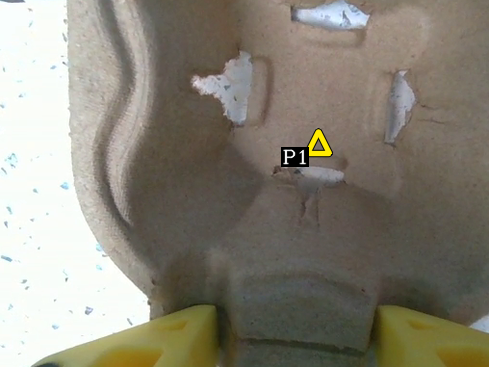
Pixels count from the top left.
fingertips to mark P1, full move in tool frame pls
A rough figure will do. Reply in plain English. 1 cm right, 3 cm up and 4 cm forward from the fingertips.
